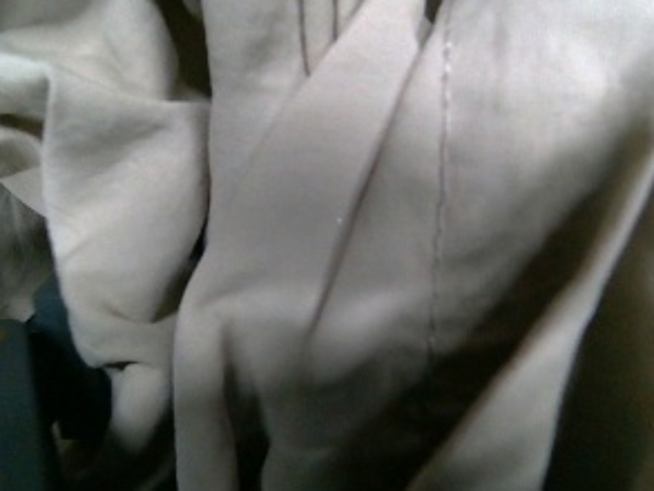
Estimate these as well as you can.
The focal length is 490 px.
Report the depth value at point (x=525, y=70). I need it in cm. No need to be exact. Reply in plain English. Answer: Point (x=525, y=70) is at a depth of 6 cm.
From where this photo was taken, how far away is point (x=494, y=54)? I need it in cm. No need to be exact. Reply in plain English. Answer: The image puts point (x=494, y=54) at a depth of 6 cm.
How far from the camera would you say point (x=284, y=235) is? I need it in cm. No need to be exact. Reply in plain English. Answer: From the viewpoint of this photo, point (x=284, y=235) is 7 cm away.
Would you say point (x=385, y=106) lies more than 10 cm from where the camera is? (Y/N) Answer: N
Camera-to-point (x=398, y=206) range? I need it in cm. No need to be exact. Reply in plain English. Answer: Point (x=398, y=206) has a depth from the camera of 7 cm.
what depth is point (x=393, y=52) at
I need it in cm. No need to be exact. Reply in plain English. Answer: The camera is separated from point (x=393, y=52) by 7 cm.
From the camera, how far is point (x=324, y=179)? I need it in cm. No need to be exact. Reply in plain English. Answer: Point (x=324, y=179) sits 7 cm from the camera.
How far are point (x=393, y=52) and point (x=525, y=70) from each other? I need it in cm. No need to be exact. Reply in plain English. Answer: The vector from point (x=393, y=52) to point (x=525, y=70) has a length of 2 cm.
